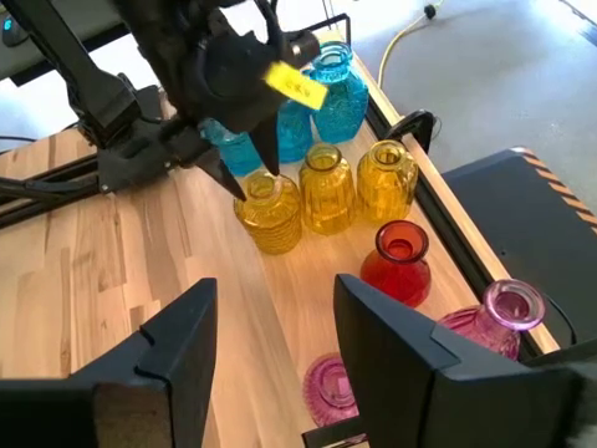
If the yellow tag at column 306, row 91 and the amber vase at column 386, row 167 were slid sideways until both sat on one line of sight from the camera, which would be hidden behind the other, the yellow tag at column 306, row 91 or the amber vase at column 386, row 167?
the amber vase
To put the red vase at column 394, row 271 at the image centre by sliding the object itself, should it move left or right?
left
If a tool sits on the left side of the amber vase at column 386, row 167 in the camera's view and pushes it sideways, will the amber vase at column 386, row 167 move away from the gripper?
yes
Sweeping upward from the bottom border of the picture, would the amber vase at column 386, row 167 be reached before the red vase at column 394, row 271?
no
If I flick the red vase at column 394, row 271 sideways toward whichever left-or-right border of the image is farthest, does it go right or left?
left
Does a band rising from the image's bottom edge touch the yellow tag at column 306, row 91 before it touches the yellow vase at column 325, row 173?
no
